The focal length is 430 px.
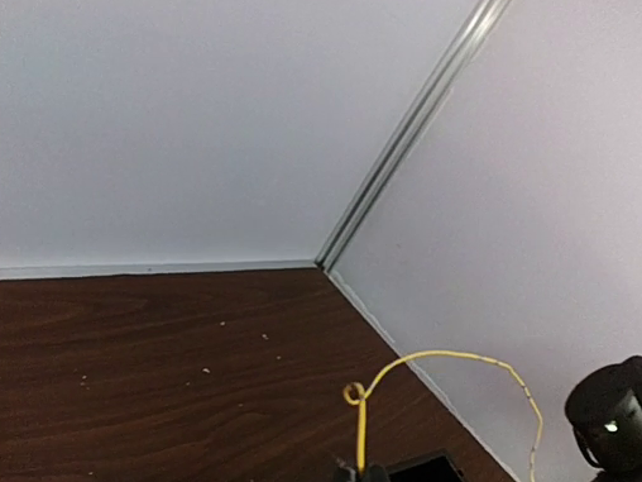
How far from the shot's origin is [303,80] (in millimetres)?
529

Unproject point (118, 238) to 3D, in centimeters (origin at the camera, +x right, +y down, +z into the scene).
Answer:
(-25.6, -0.5, 49.7)

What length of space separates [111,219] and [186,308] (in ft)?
0.469

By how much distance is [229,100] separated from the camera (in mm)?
482

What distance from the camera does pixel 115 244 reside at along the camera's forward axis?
0.500 meters

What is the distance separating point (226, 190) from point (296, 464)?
0.358m

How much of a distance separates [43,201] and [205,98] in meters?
0.216

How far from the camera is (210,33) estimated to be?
41.1 centimetres

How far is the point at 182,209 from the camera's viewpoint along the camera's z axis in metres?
0.540

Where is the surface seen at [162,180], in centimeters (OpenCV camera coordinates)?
(-19.3, -7.4, 49.1)

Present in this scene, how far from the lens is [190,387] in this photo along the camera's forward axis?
0.411 metres

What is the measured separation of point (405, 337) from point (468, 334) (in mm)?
119

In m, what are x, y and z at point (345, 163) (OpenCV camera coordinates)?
(0.040, -0.127, 0.690)

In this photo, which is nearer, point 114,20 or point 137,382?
point 114,20

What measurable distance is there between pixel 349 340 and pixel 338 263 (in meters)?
0.218

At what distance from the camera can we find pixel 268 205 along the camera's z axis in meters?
0.641

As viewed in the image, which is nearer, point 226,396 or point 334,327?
point 226,396

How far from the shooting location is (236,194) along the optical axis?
586 mm

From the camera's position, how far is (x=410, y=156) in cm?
72.3

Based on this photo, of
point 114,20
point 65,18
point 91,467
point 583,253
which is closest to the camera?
point 91,467

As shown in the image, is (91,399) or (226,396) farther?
(226,396)

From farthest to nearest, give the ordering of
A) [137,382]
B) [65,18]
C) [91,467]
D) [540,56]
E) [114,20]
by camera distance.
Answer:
[540,56]
[137,382]
[114,20]
[65,18]
[91,467]

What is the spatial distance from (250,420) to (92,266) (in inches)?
10.68
